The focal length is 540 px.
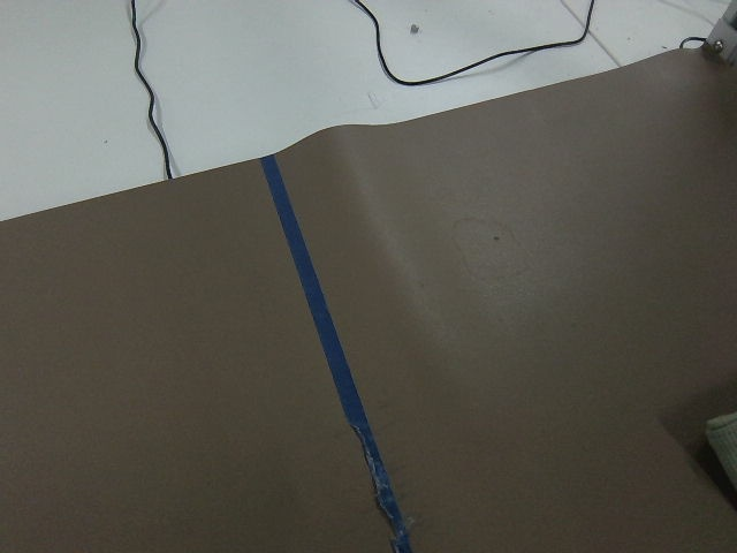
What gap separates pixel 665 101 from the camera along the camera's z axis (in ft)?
1.33

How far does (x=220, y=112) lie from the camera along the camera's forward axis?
21.49 inches

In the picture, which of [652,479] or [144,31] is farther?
[144,31]

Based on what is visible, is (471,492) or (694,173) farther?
(694,173)

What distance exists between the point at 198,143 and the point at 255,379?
31.5cm

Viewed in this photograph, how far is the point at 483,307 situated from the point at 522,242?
0.06 m

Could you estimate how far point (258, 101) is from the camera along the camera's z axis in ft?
1.82

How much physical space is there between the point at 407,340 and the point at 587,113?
232 mm

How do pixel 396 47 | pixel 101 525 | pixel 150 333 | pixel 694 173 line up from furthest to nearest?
pixel 396 47 → pixel 694 173 → pixel 150 333 → pixel 101 525

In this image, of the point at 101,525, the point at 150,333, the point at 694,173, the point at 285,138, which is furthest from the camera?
the point at 285,138

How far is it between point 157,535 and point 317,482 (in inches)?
3.09

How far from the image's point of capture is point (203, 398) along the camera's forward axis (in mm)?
287

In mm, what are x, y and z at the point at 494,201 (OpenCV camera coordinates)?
(84, -52, 357)

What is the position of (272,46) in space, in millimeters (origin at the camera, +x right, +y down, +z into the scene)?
(-108, -261, 600)

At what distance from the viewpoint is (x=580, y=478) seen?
0.875 feet

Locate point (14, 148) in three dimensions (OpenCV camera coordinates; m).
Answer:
(-0.343, -0.127, 0.516)

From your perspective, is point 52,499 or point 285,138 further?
point 285,138

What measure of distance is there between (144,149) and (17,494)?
0.35m

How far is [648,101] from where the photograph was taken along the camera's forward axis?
1.330 ft

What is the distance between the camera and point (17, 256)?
13.06 inches

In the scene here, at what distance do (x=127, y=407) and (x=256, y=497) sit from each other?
0.281ft

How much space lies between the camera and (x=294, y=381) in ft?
0.96

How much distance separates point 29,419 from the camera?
11.04 inches
